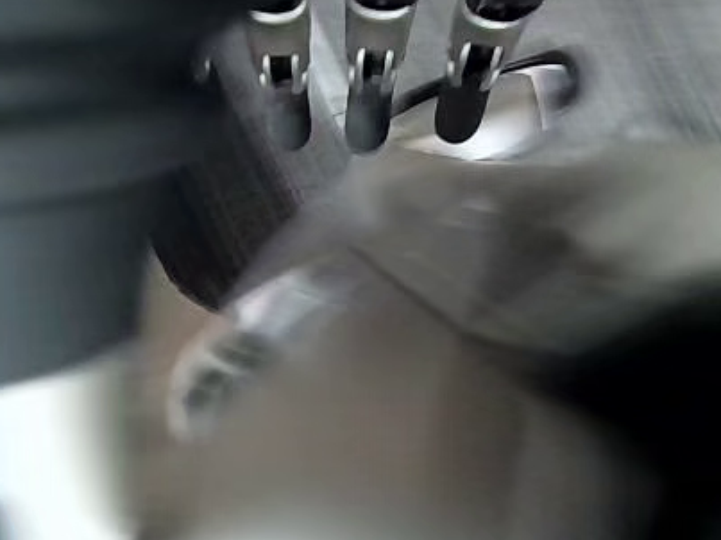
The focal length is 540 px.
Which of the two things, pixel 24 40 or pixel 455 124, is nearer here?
pixel 24 40

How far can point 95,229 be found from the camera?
64 millimetres

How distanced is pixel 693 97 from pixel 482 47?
1.823 ft

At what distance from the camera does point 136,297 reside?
7.4cm

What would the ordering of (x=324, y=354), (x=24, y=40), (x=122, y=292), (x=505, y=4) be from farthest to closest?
(x=324, y=354), (x=505, y=4), (x=122, y=292), (x=24, y=40)

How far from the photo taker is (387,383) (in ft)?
0.486

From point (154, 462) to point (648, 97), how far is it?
0.634 metres

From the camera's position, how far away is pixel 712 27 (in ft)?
1.815

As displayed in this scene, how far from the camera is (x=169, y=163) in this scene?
6.4 centimetres

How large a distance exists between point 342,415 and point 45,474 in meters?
0.076

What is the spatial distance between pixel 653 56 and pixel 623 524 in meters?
0.593

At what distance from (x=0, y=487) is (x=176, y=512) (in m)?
0.048

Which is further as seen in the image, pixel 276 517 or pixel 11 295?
pixel 276 517

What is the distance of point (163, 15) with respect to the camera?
0.179 feet

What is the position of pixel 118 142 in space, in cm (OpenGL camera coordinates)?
(-2.7, 1.4, -5.9)

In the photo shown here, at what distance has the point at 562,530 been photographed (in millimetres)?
116

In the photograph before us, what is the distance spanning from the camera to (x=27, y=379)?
2.72 inches

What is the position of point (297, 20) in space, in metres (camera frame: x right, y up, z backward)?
(-0.015, 0.061, -0.130)

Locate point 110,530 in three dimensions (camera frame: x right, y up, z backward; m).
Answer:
(-0.041, -0.043, -0.086)

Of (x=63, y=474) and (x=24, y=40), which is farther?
(x=63, y=474)

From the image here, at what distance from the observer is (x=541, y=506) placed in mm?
120

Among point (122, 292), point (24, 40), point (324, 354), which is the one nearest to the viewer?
point (24, 40)
